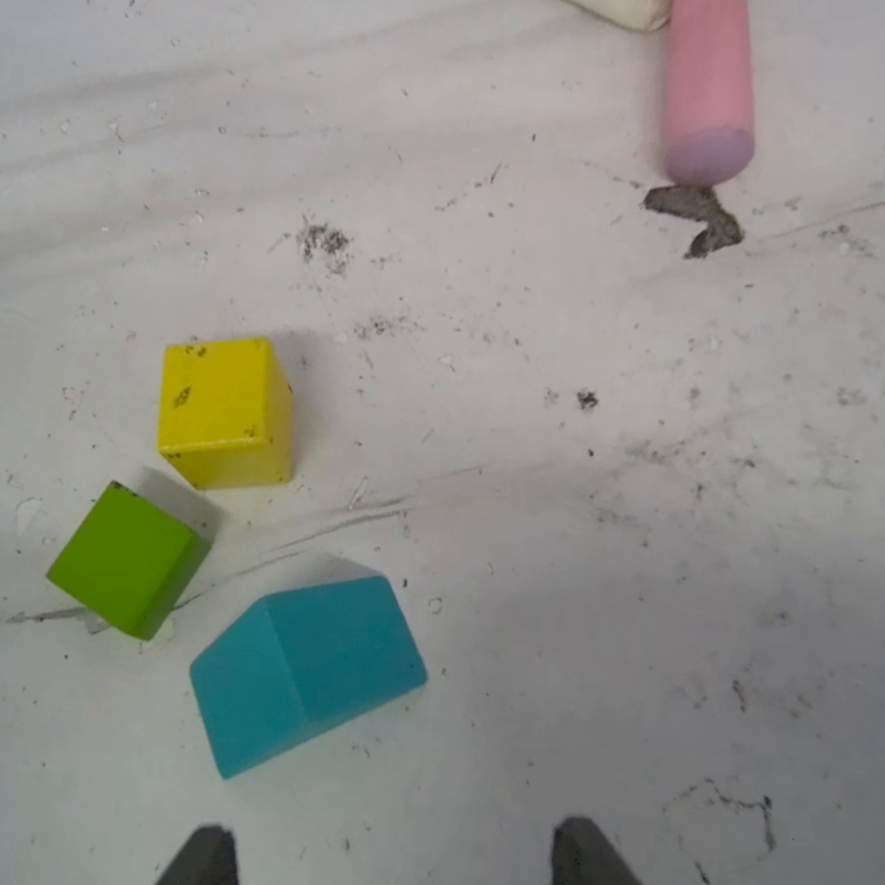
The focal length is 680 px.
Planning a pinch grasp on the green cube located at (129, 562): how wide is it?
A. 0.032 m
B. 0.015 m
A

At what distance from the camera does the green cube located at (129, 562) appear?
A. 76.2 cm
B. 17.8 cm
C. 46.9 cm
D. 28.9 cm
B

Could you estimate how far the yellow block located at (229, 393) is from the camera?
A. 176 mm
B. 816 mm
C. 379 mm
A

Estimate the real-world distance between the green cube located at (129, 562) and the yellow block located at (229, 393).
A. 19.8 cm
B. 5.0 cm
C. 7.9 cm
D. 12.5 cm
B

